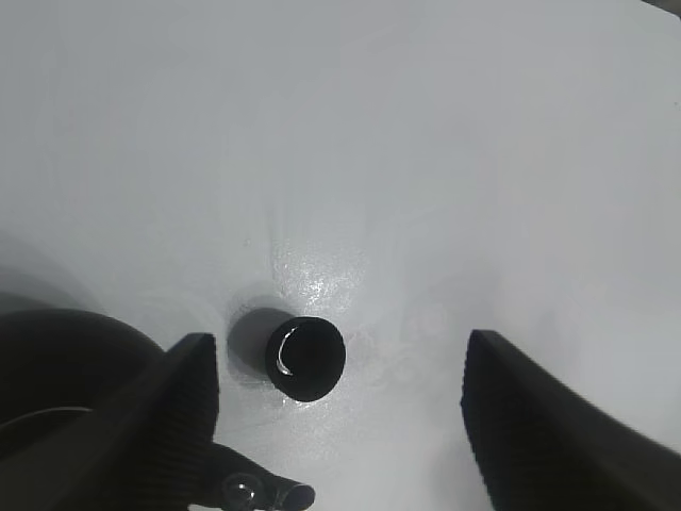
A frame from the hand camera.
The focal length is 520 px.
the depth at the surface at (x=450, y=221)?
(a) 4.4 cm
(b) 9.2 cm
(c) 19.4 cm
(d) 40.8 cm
d
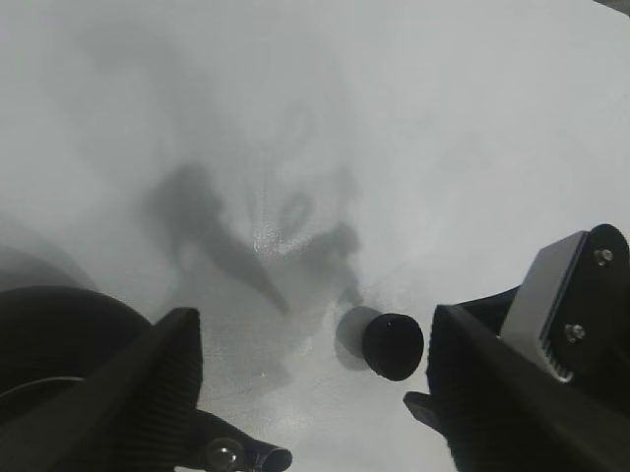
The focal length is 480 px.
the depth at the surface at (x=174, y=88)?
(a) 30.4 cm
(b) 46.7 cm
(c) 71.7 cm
a
